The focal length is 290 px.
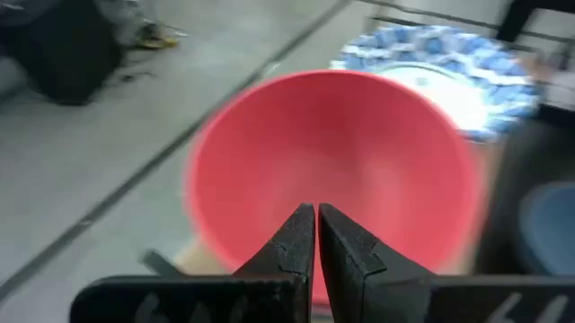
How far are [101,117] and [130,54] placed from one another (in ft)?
2.547

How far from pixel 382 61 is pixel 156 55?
96.76 inches

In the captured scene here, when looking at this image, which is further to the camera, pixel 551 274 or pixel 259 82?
pixel 259 82

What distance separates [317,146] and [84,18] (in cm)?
235.1

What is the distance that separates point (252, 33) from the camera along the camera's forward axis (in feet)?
8.056

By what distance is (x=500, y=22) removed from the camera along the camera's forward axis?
0.791 meters

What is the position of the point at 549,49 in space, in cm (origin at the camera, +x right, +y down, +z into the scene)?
(54.1, -24.0, 60.2)

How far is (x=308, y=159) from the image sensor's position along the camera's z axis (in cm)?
21.8

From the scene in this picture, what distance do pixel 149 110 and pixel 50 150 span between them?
0.611 metres

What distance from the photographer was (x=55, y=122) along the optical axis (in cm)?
190.3

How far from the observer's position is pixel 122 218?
4.671 ft

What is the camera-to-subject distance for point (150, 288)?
35mm

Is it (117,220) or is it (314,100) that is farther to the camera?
(117,220)

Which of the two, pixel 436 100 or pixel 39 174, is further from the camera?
pixel 39 174

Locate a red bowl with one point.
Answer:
[341,161]

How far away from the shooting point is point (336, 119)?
21.0cm

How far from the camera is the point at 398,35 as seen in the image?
33.6cm

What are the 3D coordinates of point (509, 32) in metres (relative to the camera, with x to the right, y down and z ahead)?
(0.599, -0.359, 0.784)
